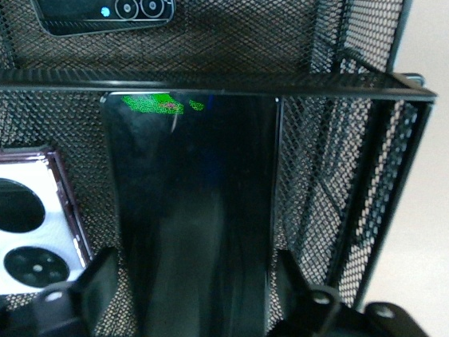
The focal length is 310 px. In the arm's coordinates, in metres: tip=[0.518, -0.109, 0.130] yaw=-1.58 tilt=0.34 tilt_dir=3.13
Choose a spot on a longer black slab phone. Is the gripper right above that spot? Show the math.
Longer black slab phone: at (194, 192)
Where the gripper would land: (199, 259)
Gap right in the image ≈ -0.001 m
Gap up in the image ≈ 0.039 m
Image right, in the arm's axes = (cos(yaw), sin(yaw)) = (cos(-1.58), sin(-1.58)) = (-0.009, -1.000)
Image up, in the arm's axes = (-sin(yaw), cos(yaw)) = (1.000, -0.009)
Move = gap right × image right + gap up × image up = -0.001 × (-0.009, -1.000) + 0.039 × (1.000, -0.009) = (0.039, 0.001) m
Goal = tip + move = (0.518, -0.109) + (0.039, 0.001) = (0.557, -0.108) m
Distance to move = √(0.039² + 0.001²) = 0.039 m
Lined up (within 0.02 m)? 0.039 ≥ 0.02, so no
